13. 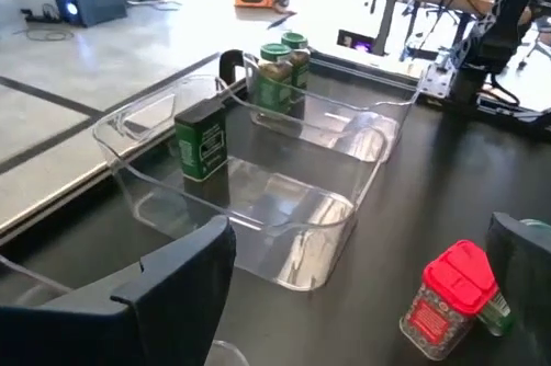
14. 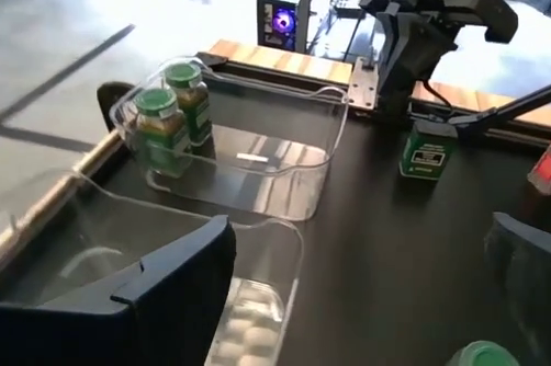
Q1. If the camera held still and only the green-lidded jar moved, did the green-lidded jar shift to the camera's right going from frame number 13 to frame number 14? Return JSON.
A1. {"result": "no"}

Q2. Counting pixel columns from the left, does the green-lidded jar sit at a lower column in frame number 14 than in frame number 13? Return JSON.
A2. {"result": "yes"}

